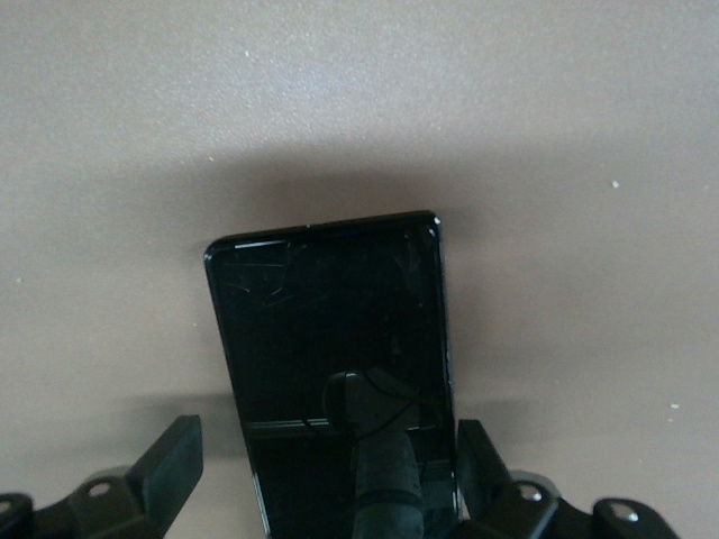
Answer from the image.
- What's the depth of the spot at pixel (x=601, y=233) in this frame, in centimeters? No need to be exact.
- Its depth is about 14 centimeters.
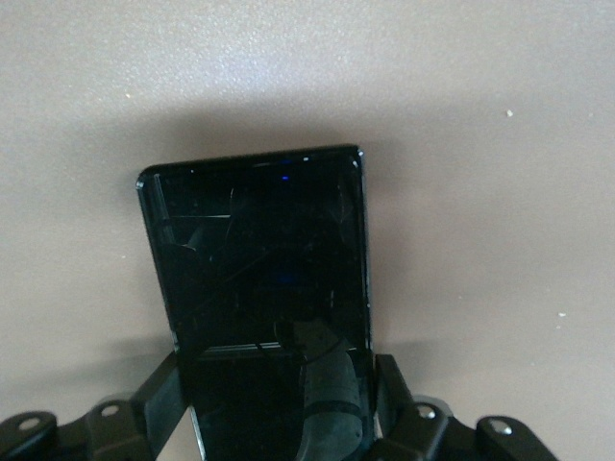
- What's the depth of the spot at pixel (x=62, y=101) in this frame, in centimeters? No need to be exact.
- Its depth is about 11 centimeters.
